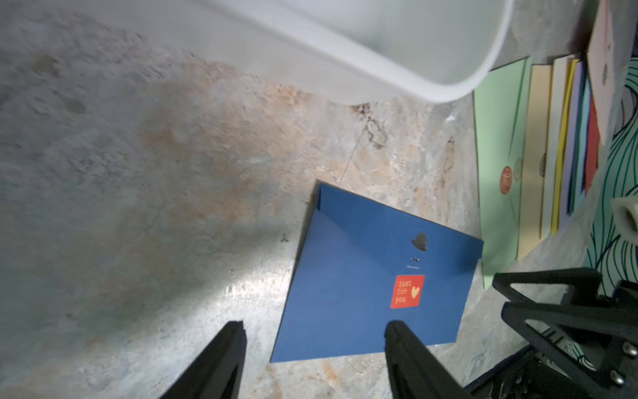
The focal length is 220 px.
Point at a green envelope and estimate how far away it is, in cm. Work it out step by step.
Location: (501, 96)
Edge pixels: (487, 287), (503, 66)
Span in pixels = √((503 - 487)² + (287 - 66)²) = 222 px
Physical span ≈ 22.5 cm
Distance = focal length × physical span / span in pixels = 220 × 22.5 / 222 = 22.3 cm
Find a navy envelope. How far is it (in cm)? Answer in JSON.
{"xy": [360, 250], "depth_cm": 16.2}
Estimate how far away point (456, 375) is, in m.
0.264
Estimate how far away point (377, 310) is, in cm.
18.0
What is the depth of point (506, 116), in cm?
23.0
